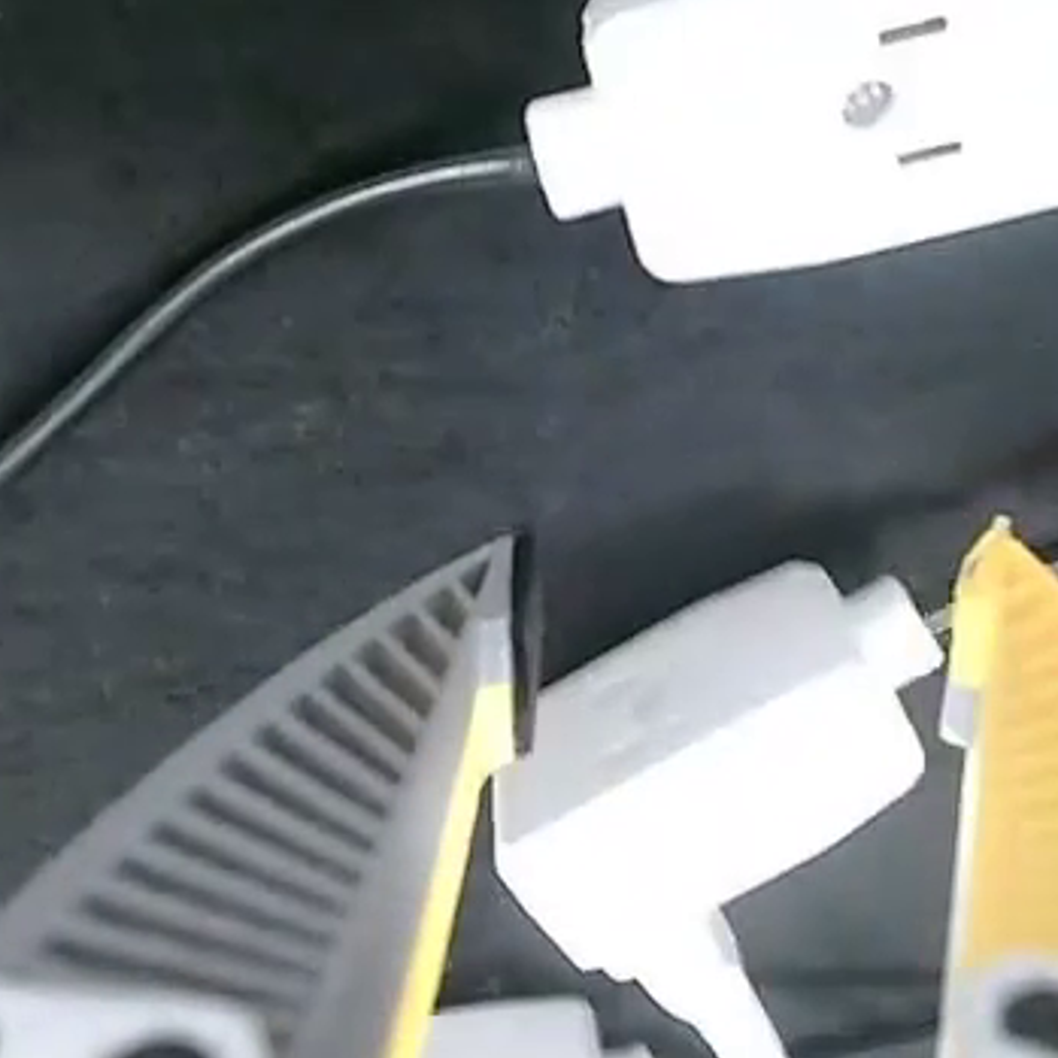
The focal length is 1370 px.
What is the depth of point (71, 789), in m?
0.188
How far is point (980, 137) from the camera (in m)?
0.131
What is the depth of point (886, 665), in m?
0.163
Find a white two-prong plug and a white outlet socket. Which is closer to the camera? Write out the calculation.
White two-prong plug: pixel (710, 756), depth ≈ 16.3 cm
White outlet socket: pixel (865, 83), depth ≈ 12.8 cm
Compare the depths: 12.8 < 16.3
Closer to the camera: white outlet socket
